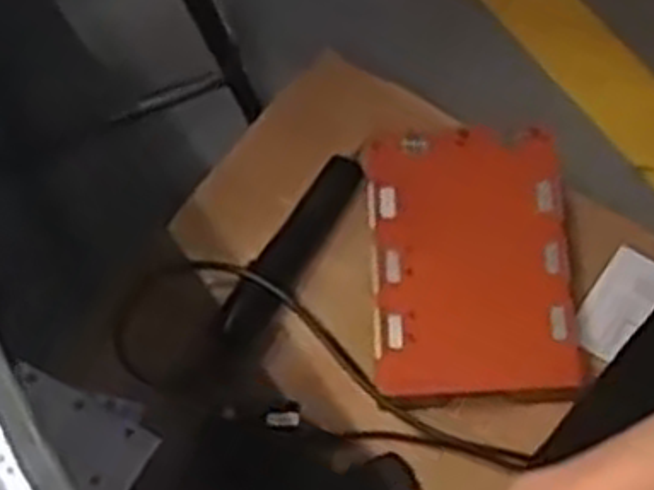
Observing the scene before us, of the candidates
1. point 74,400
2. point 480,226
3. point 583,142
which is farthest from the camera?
point 583,142

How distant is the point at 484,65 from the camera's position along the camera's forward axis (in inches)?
56.57

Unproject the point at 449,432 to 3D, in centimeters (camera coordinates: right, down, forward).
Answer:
(10.0, 15.3, 97.5)

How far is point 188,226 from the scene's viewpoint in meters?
1.085

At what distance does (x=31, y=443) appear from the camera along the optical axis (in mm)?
438

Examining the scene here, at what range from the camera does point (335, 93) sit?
44.13 inches

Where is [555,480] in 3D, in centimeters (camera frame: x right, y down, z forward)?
(9.2, 9.5, 48.0)

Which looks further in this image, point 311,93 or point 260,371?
point 311,93

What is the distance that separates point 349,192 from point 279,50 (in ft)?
1.434

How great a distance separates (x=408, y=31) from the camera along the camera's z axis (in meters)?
1.456

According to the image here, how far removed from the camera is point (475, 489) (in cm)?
96.2

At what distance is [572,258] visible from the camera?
1.039 metres

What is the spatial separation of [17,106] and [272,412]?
54.1 centimetres

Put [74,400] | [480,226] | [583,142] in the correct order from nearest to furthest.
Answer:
[74,400] < [480,226] < [583,142]

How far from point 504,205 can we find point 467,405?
0.191 meters

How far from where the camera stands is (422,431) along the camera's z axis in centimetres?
98.0

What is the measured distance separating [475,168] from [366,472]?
29.5 cm

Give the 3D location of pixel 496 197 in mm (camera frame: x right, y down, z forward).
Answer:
(151, -43, 1068)

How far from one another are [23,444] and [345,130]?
69.8 centimetres

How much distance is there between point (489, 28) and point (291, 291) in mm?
522

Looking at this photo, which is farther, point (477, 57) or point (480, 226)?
point (477, 57)

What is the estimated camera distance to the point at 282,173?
110.2 centimetres

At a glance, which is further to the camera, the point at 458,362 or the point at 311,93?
the point at 311,93
